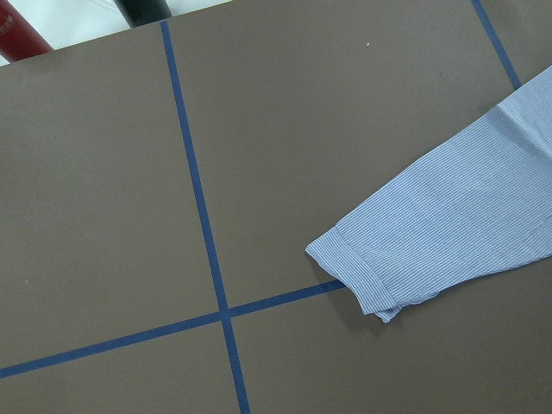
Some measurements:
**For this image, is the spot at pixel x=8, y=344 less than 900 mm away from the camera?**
Yes.

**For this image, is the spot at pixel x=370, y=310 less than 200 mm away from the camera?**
No.

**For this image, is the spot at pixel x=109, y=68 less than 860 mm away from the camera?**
Yes.

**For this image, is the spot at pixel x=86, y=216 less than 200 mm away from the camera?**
No.

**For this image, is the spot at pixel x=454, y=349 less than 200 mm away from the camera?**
No.

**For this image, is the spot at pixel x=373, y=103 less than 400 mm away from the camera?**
No.

